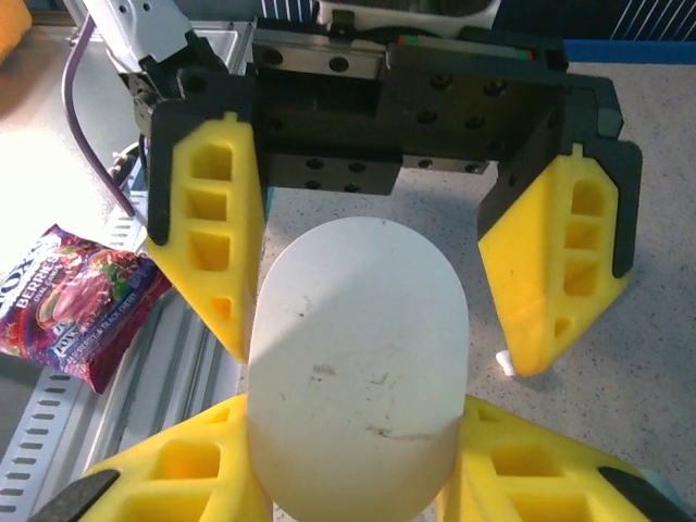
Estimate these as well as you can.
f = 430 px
Is point (x=348, y=426) nearer the camera than point (x=247, y=202), or is it the reverse?
(A) point (x=348, y=426)
(B) point (x=247, y=202)
-> (A)
How far back from the lens is point (x=445, y=52)?
(A) 12.2 centimeters
(B) 23.7 centimeters
(C) 6.2 centimeters
(D) 3.2 centimeters
-> (A)
Check which of point (x=658, y=99) and point (x=48, y=454) is farther from the camera.
(A) point (x=48, y=454)
(B) point (x=658, y=99)
-> (B)
Is point (x=12, y=361) less than 30 centimeters from the camera?
(A) No
(B) Yes
-> (A)
